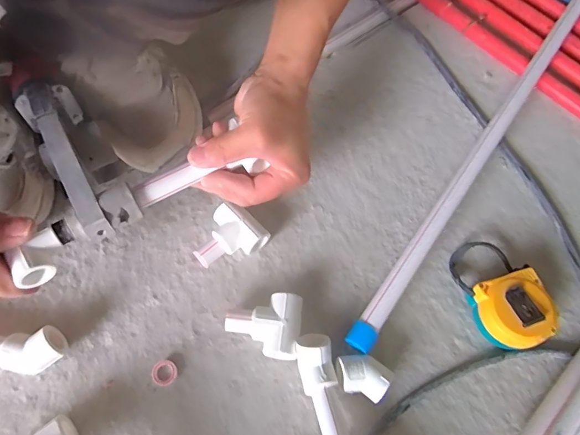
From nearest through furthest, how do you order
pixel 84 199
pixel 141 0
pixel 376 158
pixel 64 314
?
pixel 141 0, pixel 84 199, pixel 64 314, pixel 376 158

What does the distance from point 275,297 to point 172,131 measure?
0.19 metres

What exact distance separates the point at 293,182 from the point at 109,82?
22.0 cm

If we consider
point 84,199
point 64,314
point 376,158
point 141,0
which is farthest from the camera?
point 376,158

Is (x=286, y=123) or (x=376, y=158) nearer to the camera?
(x=286, y=123)

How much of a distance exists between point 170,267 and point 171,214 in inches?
2.27

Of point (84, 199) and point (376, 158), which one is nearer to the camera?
point (84, 199)

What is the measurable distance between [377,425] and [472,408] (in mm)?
86

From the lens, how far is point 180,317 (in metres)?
0.39

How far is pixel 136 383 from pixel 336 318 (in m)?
0.19

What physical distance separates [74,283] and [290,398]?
0.23 meters

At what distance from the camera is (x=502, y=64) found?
1.777 ft

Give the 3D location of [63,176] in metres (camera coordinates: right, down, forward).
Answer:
(-0.186, -0.034, 0.346)

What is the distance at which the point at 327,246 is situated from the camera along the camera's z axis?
0.43 m

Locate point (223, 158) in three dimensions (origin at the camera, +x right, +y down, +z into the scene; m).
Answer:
(-0.056, -0.050, 0.354)

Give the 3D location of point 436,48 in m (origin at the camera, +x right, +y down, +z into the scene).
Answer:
(0.195, -0.225, 0.560)

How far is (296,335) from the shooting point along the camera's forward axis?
0.37 m

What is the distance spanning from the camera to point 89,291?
40.1cm

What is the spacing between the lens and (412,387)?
37.0 cm

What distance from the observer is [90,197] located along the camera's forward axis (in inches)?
13.38

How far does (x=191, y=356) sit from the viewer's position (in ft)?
1.25

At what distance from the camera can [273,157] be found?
354 mm
